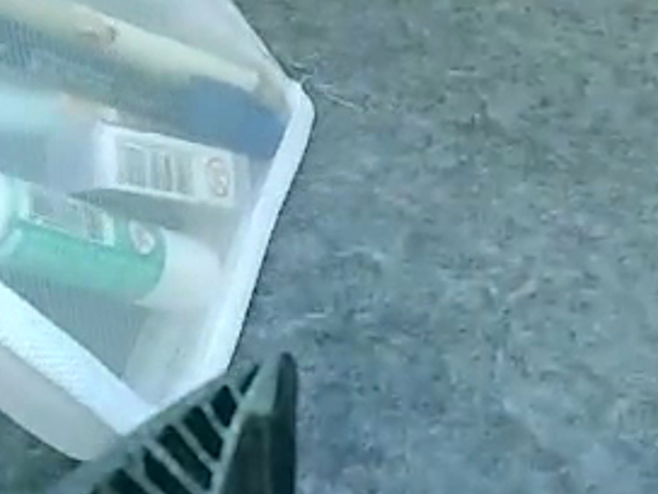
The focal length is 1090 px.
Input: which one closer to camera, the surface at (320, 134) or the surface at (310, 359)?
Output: The surface at (310, 359) is closest.
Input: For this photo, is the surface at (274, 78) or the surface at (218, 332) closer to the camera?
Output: It looks like the surface at (218, 332) is nearer.
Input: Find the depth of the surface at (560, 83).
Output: Around 34 cm.
